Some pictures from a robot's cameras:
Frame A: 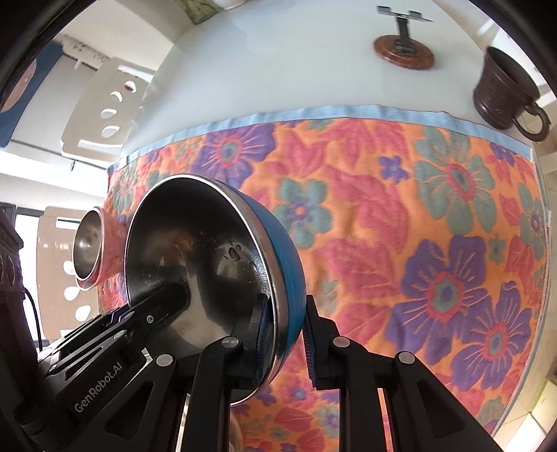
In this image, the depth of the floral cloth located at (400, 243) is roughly 161 millimetres.
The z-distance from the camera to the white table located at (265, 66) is 240 millimetres.
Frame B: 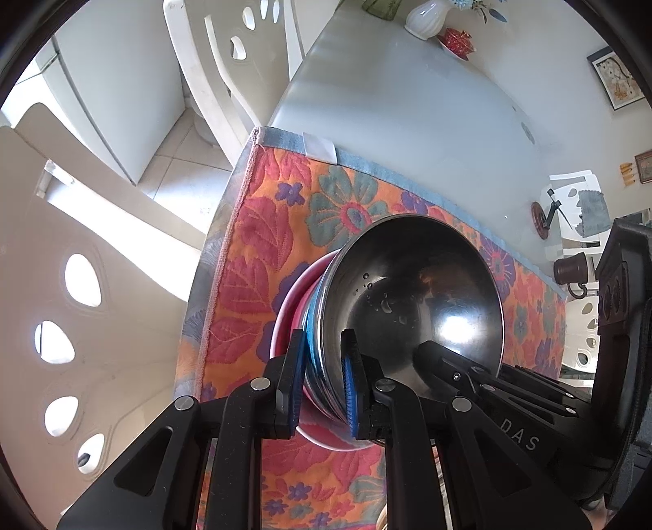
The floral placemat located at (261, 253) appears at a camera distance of 205 millimetres.
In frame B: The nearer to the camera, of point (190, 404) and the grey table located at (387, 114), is point (190, 404).
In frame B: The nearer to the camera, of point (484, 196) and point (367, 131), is point (367, 131).
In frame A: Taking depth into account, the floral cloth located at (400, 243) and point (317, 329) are 120 millimetres apart.
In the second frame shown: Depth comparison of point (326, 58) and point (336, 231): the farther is point (326, 58).
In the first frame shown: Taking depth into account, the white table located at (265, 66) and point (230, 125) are 125 millimetres apart.
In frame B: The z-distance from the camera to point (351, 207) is 243 millimetres.
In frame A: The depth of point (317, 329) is 86 millimetres.
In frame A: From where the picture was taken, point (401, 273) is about 160 millimetres away.
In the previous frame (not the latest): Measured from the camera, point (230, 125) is 240 millimetres away.
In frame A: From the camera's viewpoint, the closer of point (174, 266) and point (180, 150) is point (174, 266).
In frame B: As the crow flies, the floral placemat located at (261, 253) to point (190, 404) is 153 millimetres.
